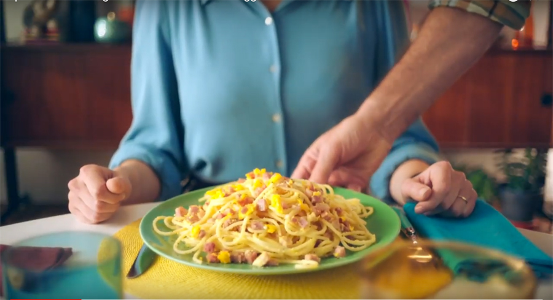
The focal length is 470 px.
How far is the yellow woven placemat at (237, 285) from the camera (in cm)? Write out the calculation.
Edge pixels: (123, 264), (357, 264)
Real size ~ 23.0 cm
Apparent size = 357 - 123 = 234 px
Depth = focal length * real size / apparent size = 470 * 23.0 / 234 = 46.2 cm
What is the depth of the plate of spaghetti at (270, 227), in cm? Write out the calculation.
Edge pixels: (141, 221), (400, 221)
Real size ~ 31.4 cm
Apparent size = 400 - 141 = 259 px
Depth = focal length * real size / apparent size = 470 * 31.4 / 259 = 57.0 cm
